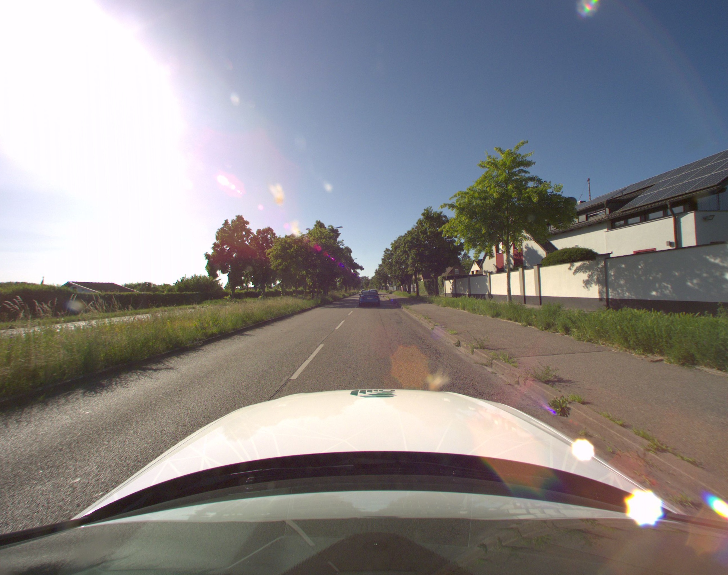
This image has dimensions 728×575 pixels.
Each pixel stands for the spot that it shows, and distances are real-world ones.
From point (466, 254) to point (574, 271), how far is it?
452cm

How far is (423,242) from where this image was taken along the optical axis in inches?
965

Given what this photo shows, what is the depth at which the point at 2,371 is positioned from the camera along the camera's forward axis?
418 centimetres

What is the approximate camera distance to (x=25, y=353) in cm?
494

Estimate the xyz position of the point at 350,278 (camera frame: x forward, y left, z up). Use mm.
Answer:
(76745, 5233, 1942)

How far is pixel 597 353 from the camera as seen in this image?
5.28 metres

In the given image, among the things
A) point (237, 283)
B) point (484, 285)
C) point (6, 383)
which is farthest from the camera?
point (237, 283)

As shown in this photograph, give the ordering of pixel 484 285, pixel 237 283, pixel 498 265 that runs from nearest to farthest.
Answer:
pixel 484 285
pixel 498 265
pixel 237 283

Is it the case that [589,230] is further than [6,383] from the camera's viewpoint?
Yes

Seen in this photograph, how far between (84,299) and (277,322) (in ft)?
85.2

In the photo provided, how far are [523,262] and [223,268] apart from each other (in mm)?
40444

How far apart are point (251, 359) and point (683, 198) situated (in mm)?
18908

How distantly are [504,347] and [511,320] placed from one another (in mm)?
4089

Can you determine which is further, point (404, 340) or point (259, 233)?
point (259, 233)

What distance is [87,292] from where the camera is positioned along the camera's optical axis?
30.5 m

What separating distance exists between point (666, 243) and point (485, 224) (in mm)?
10680

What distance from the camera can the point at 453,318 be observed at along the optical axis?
12.0m

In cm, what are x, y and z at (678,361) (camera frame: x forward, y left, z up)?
(431, -488, -118)

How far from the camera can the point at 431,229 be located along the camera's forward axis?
23.9m

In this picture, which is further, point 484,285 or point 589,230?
point 484,285

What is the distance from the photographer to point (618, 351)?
208 inches

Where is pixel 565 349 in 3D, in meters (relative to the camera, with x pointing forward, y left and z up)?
(5.66, -4.08, -1.31)

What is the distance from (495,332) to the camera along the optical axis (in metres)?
8.35
